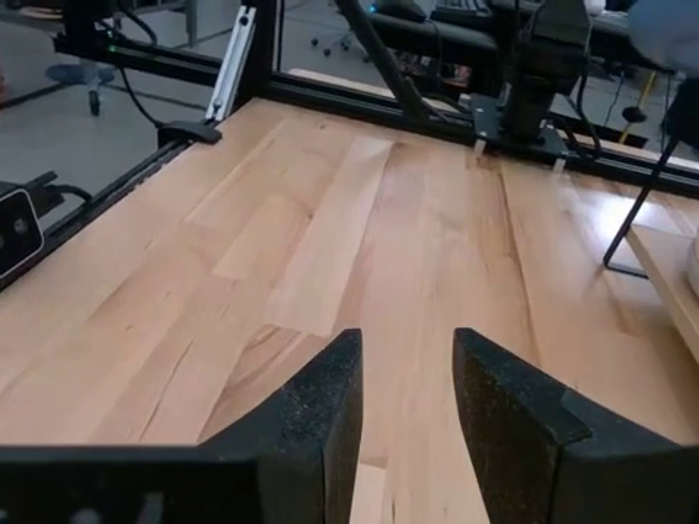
Input: distance from camera to the surface at (648, 32), in inches? Roughly is fine. Format: JSON
Output: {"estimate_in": 15}
Input: Which sits closer to the camera, the surface at (356, 344) or the surface at (278, 203), in this frame? Format: JSON
Output: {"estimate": "surface at (356, 344)"}
Input: Identify the one closer to the camera: the surface at (233, 408) or the surface at (605, 303). Format: JSON
Output: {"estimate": "surface at (233, 408)"}
Input: Judging by depth only, is the surface at (188, 419) nearer to the viewer than the surface at (73, 152)? Format: JSON
Output: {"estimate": true}
Input: Tell me the distance between the surface at (356, 344) and the surface at (605, 303). I need it in inches. Roughly is fine. Format: JSON
Output: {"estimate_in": 14}
